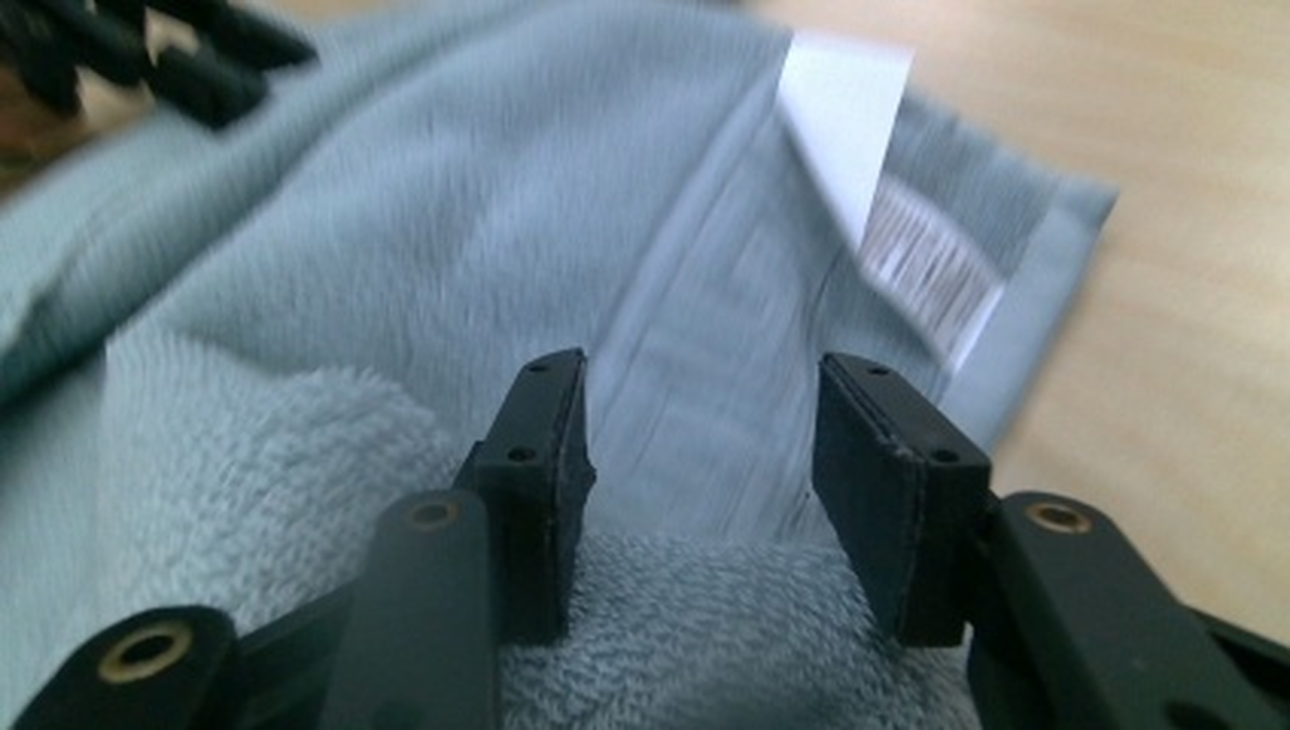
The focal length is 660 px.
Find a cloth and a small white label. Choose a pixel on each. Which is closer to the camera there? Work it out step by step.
Cloth: at (509, 190), depth ~ 20.2 cm
Small white label: at (926, 266), depth ~ 17.1 cm
Depths: 17.1 < 20.2
Closer to the camera: small white label
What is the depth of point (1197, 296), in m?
0.159
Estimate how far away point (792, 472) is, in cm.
14.4
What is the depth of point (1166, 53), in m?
0.208
